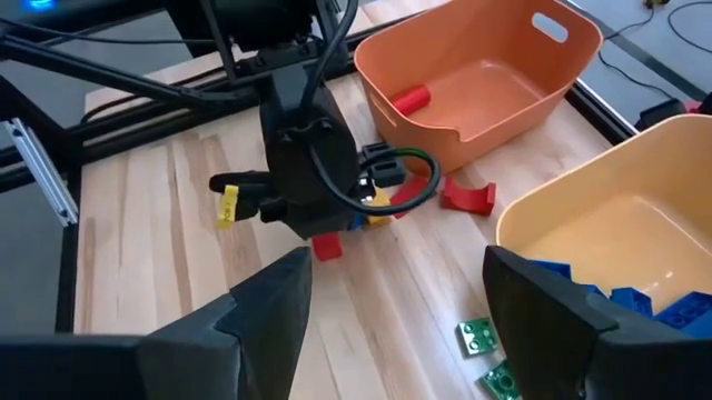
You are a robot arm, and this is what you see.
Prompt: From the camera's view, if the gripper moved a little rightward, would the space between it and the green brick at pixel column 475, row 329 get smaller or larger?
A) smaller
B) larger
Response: A) smaller

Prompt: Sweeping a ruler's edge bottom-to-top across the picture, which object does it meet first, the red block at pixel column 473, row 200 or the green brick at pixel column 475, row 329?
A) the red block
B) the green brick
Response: B) the green brick

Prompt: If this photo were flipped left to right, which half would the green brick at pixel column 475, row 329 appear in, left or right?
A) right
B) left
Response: B) left

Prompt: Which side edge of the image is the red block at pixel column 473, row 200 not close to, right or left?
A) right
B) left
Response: B) left

